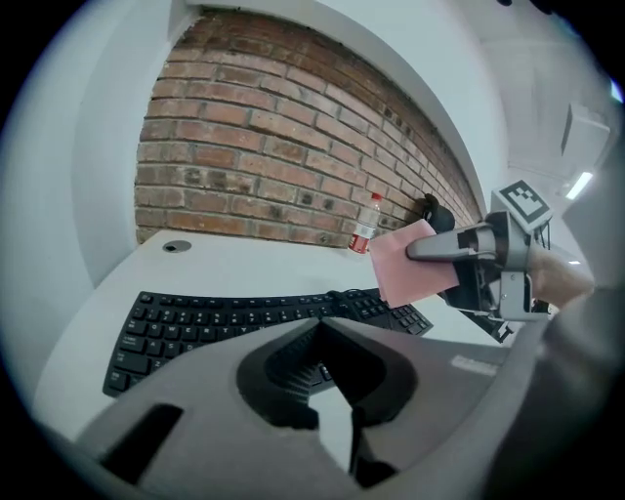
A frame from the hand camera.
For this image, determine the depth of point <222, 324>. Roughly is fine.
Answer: 13 cm
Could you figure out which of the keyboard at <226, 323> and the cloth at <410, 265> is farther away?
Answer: The cloth
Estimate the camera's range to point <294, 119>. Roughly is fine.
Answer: 33 cm
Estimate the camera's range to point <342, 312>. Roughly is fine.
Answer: 20 cm
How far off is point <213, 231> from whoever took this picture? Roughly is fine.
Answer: 37 cm
